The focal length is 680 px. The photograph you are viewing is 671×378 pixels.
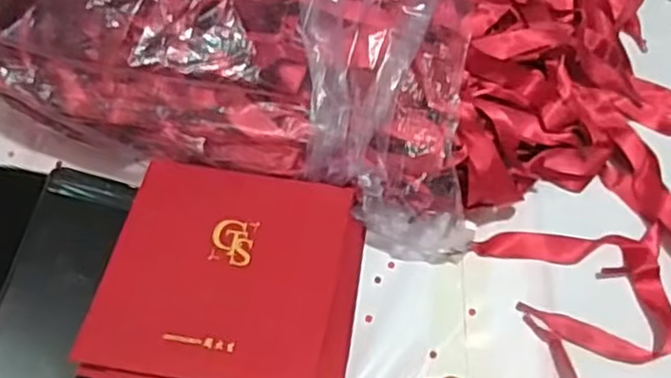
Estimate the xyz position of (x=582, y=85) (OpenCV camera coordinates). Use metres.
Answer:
(0.185, -0.078, 0.492)

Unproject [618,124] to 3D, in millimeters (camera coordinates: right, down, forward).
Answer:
(215, -49, 497)

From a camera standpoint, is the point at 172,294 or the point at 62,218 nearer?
the point at 172,294

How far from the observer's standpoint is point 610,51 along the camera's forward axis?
20.08 inches

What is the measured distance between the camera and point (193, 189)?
45.6cm

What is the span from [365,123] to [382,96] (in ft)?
0.068

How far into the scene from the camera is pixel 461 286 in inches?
18.62

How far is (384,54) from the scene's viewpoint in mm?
429

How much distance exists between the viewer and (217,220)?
0.445 m

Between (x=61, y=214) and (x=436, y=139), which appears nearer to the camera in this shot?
(x=436, y=139)

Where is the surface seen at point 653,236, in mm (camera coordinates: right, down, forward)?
(228, 35, 469)

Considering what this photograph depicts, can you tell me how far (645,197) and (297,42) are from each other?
0.272m

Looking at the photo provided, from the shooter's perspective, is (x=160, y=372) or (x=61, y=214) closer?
(x=160, y=372)

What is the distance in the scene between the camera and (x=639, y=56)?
1.802 feet

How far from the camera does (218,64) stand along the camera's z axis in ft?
1.390

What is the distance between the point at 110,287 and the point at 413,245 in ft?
0.666

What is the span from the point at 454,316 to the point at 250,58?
22.0 centimetres

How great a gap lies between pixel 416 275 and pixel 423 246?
22 millimetres

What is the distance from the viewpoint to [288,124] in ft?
1.463

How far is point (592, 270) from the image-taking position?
18.43 inches

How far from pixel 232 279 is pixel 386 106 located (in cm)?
14.4
